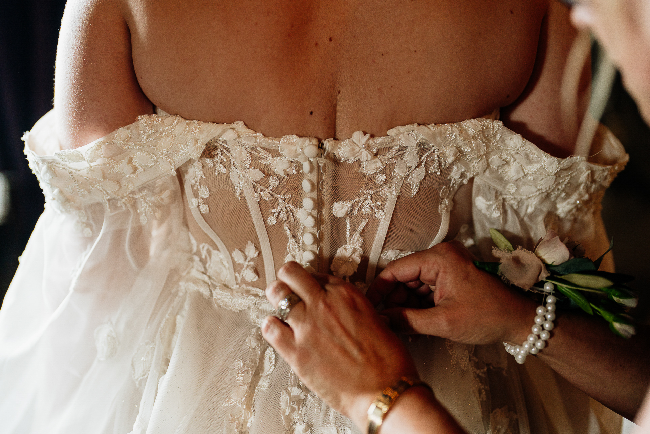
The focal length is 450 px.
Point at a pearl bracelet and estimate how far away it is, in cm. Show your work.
Position in the image: (537, 329)
Edges: (519, 363), (554, 285)
Size in pixels = √((554 - 519)² + (363 - 285)²) = 85 px
Actual size ≈ 6.7 cm
Distance from the camera = focal length × actual size / size in pixels = 450 × 6.7 / 85 = 35.5 cm
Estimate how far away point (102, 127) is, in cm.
36.6
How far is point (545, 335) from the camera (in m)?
0.355
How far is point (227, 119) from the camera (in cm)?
36.0
